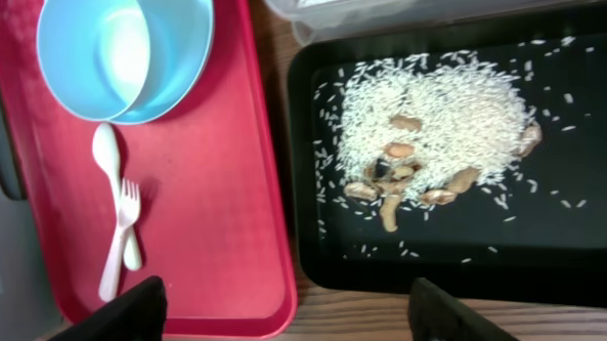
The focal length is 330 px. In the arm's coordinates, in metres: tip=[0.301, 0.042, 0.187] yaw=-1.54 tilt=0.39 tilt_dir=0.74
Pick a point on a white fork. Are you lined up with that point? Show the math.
White fork: at (129, 202)
Where the gripper would land: (346, 183)
Gap right in the image ~ -0.217 m
Gap up in the image ~ -0.031 m
Image right, in the arm's axes = (cos(yaw), sin(yaw)) = (cos(-1.54), sin(-1.54)) = (0.031, -1.000)
Image up, in the arm's axes = (-sin(yaw), cos(yaw)) = (1.000, 0.031)
Move = gap right * image right + gap up * image up = -0.217 * (0.031, -1.000) + (-0.031) * (1.000, 0.031) = (-0.038, 0.216) m
Goal = tip + move = (0.301, 0.042) + (-0.038, 0.216) = (0.263, 0.258) m
Distance to move = sqrt((-0.038)**2 + 0.216**2) = 0.219 m
Lined up (within 0.02 m)? 0.219 >= 0.02, so no
